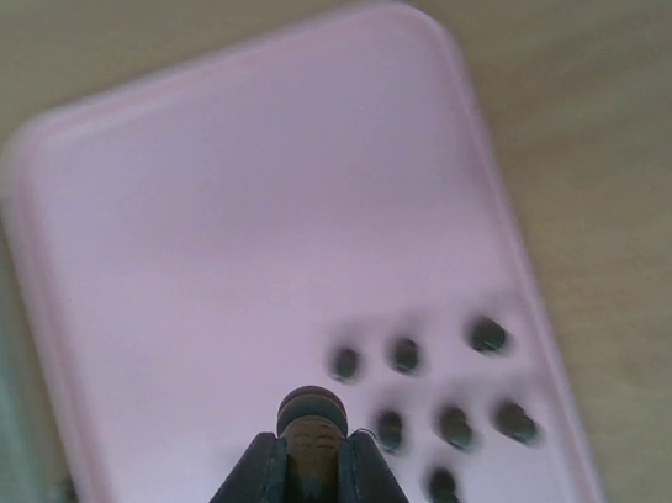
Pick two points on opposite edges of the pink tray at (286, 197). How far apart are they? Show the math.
Real size ≈ 23.4 cm
Opposite edges: (61, 430), (532, 283)
Size in pixels = √((532 - 61)² + (430 - 283)²) = 493 px
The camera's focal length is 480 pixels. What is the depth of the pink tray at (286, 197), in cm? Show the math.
Distance from the camera = focal length × real size / size in pixels = 480 × 23.4 / 493 = 22.8 cm
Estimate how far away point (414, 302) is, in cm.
22.3
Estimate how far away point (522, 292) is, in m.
0.218
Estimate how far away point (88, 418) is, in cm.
23.2
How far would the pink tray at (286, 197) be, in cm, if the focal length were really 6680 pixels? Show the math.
Distance from the camera = focal length × real size / size in pixels = 6680 × 23.4 / 493 = 317.1 cm
